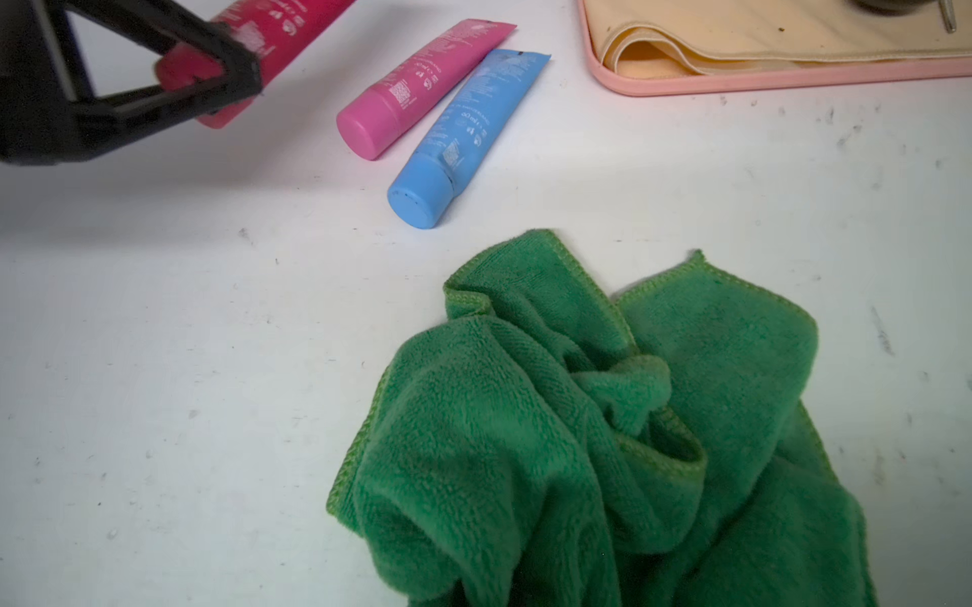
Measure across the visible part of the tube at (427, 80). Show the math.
Physical size ≈ 3.2 cm
Edge pixels: (408, 59), (442, 97)
Apparent size = √((442 − 408)² + (97 − 59)²) = 51 px
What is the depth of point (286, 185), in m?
0.203
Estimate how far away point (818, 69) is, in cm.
20.3
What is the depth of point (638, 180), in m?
0.188
